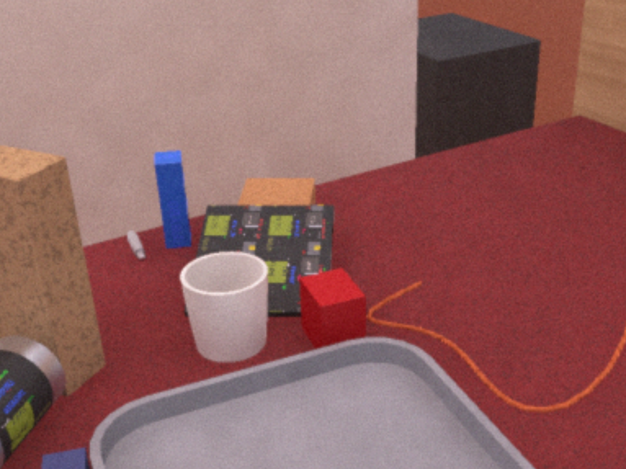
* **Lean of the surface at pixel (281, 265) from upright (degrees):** 73
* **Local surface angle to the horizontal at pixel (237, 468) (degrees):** 0
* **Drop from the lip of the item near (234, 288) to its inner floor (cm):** 5
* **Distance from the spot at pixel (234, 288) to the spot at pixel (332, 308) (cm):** 8
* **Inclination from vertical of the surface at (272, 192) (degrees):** 90
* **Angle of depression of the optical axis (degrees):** 27
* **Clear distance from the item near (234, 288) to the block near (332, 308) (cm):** 2
